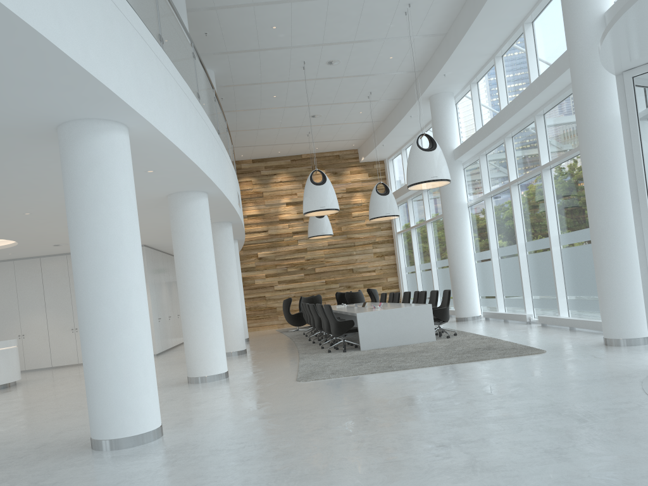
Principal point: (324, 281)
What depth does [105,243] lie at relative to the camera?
525 centimetres

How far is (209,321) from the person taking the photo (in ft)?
29.8

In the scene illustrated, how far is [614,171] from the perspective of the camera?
768 centimetres

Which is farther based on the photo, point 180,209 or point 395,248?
point 395,248

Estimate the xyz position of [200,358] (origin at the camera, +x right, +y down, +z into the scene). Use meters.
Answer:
(-1.98, 1.23, 9.01)

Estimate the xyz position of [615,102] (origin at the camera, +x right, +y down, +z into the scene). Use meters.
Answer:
(3.99, -2.46, 7.69)

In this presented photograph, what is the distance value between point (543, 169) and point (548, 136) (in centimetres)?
65

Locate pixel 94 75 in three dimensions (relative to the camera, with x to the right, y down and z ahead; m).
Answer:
(-1.79, -1.61, 4.37)

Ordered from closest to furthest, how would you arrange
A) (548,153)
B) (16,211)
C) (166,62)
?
1. (166,62)
2. (16,211)
3. (548,153)

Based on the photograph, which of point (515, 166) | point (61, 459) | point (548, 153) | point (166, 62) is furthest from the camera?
point (515, 166)

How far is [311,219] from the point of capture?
1905 centimetres

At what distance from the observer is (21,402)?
9.28 metres

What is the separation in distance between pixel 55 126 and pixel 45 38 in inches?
72.7

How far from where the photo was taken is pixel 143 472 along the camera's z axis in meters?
4.36

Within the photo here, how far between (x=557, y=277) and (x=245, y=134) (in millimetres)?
11466

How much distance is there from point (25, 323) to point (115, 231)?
1181 centimetres

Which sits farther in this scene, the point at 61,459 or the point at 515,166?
the point at 515,166

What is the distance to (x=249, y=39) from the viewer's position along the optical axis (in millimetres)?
11855

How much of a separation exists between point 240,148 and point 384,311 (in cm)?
1158

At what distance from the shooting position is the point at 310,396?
674cm

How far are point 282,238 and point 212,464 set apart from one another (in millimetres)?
17953

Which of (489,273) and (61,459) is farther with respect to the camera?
(489,273)

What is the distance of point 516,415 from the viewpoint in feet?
15.6
